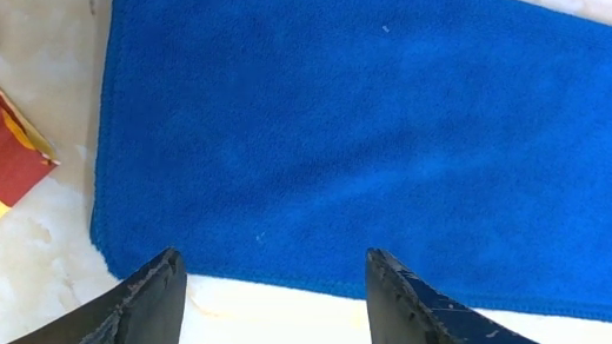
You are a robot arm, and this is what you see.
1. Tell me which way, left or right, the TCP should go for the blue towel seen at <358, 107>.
Right.
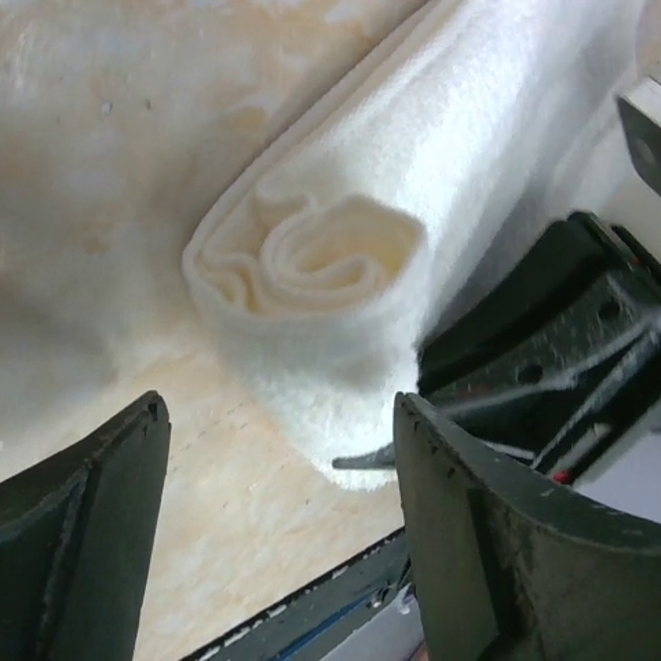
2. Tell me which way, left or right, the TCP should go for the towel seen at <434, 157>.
Right.
